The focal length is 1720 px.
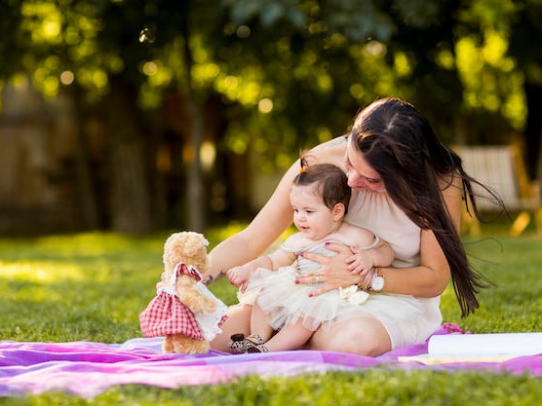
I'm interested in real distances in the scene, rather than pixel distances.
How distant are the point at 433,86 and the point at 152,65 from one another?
14.0 ft

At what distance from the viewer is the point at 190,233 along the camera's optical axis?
7077 millimetres

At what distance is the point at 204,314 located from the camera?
6.90 metres

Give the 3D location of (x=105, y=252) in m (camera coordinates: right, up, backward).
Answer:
(-1.97, -0.59, -20.52)

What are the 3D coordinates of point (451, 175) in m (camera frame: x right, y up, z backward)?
(0.77, 0.12, -7.33)

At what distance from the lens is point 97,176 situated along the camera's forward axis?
103 feet

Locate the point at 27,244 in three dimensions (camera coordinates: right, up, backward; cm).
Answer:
(-355, -61, -2513)

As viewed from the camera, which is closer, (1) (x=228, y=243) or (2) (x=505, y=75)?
(1) (x=228, y=243)

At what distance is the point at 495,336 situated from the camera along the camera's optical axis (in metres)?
6.78

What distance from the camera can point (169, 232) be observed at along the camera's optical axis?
2691 cm

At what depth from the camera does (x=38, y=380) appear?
5902 mm

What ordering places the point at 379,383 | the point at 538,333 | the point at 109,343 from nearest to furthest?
the point at 379,383 < the point at 538,333 < the point at 109,343

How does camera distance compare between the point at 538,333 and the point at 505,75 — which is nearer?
the point at 538,333

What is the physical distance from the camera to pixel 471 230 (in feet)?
73.3

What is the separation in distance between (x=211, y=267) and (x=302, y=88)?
1916cm

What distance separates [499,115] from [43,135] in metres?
9.32

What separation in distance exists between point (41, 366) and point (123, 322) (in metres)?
3.19

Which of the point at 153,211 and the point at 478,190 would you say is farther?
the point at 153,211

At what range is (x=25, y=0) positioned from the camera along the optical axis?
23.9m

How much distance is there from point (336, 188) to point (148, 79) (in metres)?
18.5

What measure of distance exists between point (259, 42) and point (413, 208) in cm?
1490

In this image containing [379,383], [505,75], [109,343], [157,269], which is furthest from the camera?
[505,75]

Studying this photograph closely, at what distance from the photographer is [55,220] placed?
3420 centimetres
